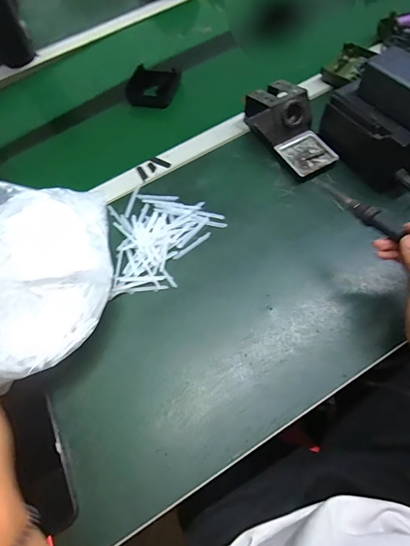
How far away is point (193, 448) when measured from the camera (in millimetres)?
408

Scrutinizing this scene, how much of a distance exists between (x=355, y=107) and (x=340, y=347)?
0.323 metres

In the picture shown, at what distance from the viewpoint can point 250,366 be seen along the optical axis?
1.426 feet

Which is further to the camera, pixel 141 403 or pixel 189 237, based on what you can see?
pixel 189 237

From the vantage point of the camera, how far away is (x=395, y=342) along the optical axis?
1.462ft

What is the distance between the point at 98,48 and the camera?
83.7cm

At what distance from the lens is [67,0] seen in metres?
0.965

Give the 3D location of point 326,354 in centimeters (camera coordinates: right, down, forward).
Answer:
(14.5, 9.6, 44.2)

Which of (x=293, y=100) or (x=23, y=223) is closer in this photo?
(x=23, y=223)

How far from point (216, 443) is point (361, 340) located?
21.1 cm

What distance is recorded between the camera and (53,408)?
1.377 feet

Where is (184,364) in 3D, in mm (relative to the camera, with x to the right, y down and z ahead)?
(-25, 110, 438)

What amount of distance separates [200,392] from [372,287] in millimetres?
255

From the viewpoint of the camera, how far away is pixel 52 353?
0.374m

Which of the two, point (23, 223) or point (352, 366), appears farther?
point (352, 366)

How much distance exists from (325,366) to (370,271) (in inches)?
5.59

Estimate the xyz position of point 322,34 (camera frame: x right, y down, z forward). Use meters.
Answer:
(0.359, -0.730, 1.080)

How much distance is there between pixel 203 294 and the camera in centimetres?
47.7

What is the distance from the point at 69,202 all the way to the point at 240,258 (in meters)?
0.243

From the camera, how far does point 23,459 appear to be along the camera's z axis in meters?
0.383

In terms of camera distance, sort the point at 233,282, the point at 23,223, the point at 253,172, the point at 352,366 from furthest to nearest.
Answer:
the point at 253,172
the point at 233,282
the point at 352,366
the point at 23,223

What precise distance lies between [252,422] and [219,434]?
3.9 cm

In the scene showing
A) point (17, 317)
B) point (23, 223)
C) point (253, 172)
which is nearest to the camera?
point (17, 317)
